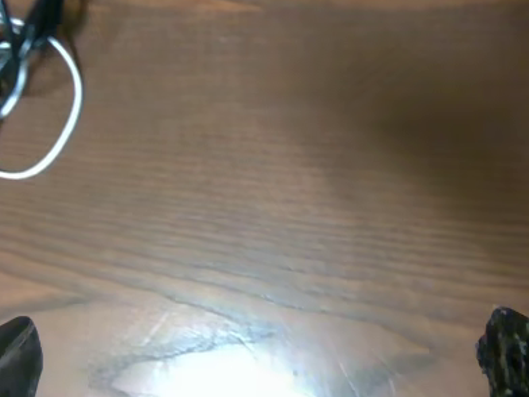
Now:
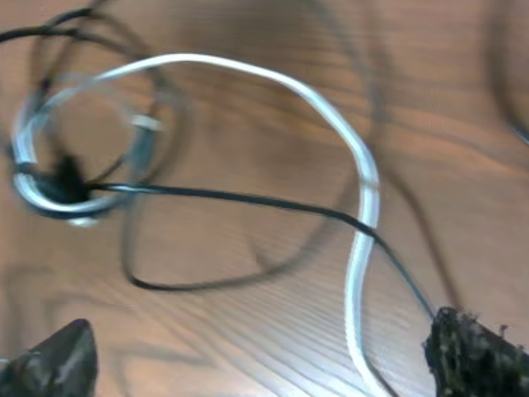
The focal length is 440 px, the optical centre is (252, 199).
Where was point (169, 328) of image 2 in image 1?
out of view
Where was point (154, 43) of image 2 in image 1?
out of view
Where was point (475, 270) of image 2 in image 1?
[222, 107]
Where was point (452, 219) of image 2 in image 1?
[196, 63]
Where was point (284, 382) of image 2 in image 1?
[59, 271]
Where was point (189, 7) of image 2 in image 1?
out of view
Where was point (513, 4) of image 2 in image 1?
out of view
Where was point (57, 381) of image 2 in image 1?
on the gripper
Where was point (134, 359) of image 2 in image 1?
out of view
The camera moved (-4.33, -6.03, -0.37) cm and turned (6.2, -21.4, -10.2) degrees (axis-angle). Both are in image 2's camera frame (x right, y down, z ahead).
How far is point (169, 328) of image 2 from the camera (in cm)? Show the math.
Match in image 1: out of view, so can't triangulate
Depth by eye ≈ 35.0 cm
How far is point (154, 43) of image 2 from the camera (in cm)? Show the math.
Match in image 1: out of view, so can't triangulate
Depth by eye ≈ 44.9 cm
